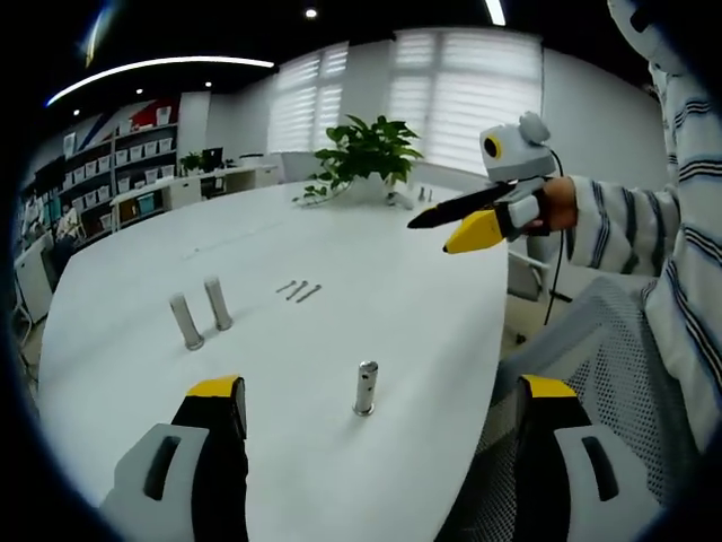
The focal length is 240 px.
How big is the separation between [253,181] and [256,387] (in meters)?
3.21

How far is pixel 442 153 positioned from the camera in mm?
2156

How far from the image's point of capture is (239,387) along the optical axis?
0.09 meters

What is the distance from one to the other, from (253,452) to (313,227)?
0.54m

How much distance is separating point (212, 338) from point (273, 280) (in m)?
0.15

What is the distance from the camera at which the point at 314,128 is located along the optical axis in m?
2.87

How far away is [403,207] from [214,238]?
689 millimetres

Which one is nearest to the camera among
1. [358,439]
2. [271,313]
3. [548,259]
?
[358,439]

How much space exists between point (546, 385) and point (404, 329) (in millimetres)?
219

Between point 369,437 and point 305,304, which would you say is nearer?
point 369,437

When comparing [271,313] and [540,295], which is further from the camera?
[540,295]

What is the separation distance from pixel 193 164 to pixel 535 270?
3.73 meters

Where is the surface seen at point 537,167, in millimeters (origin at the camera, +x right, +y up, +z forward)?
(162, 110, 183)

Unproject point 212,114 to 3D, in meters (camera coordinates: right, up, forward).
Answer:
(-3.533, 3.501, 3.334)

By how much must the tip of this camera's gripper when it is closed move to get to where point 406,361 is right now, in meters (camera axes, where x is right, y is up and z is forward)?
(0.029, -0.033, 0.132)

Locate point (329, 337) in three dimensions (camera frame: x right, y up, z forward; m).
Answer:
(-0.054, -0.069, 0.269)

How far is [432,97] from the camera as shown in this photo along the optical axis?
1.95 meters

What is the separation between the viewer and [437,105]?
1.97 meters

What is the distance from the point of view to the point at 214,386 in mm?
77

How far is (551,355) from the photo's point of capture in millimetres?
193

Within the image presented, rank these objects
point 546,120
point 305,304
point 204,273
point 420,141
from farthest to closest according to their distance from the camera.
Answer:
point 420,141
point 546,120
point 204,273
point 305,304

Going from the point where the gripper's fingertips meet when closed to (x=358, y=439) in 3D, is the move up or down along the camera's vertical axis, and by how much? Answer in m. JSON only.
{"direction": "down", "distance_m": 0.075}

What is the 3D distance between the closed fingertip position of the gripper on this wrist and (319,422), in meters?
0.10

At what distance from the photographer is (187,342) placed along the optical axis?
0.20 metres

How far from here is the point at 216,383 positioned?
0.262 ft

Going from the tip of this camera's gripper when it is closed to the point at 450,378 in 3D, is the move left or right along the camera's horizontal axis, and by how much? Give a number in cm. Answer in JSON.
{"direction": "right", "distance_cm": 7.5}
